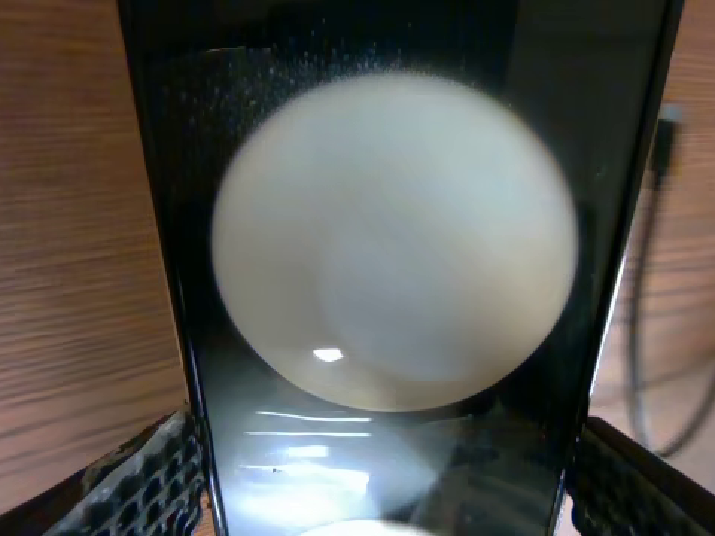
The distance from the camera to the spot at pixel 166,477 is 7.9 cm.
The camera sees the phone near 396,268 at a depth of 7.8 cm.
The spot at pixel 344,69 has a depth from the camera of 6.8 cm.
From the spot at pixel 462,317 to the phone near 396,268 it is 1.4 cm.
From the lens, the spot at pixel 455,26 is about 6.5 cm away.
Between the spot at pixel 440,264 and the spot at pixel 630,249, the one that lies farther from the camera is the spot at pixel 630,249.
